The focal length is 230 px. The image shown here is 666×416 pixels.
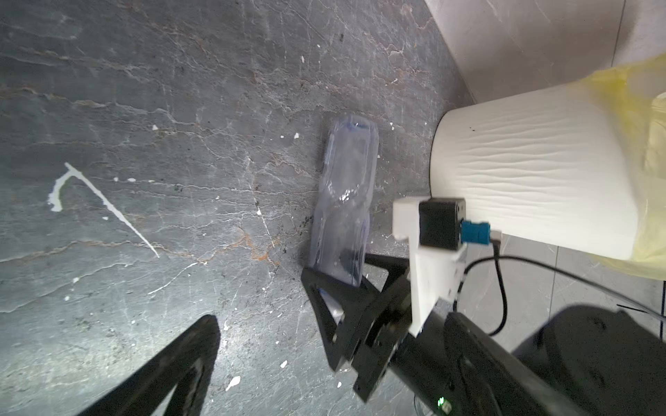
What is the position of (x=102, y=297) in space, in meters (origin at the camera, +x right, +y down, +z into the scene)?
(-0.141, 0.058, 0.142)

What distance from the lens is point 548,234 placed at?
0.351 m

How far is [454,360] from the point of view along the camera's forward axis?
87 millimetres

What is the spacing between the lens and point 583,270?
1.756ft

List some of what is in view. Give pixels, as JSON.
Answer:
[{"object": "clear crumpled plastic bottle", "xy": [342, 201]}]

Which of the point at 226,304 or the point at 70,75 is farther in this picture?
the point at 226,304

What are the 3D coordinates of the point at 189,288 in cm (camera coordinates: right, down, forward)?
(-10.8, 6.4, 17.5)

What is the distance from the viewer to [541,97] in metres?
0.343

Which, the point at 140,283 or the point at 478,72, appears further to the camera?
the point at 478,72

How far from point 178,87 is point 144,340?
0.164 meters

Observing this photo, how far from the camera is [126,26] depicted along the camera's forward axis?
140 millimetres

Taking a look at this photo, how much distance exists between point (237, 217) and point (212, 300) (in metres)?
0.065

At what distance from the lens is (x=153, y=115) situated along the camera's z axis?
0.499 ft

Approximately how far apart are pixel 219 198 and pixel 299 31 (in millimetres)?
163

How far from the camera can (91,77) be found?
0.131 m

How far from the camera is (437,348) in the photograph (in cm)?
16.5

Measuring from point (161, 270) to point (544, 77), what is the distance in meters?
0.731

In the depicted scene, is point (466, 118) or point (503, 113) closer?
point (503, 113)
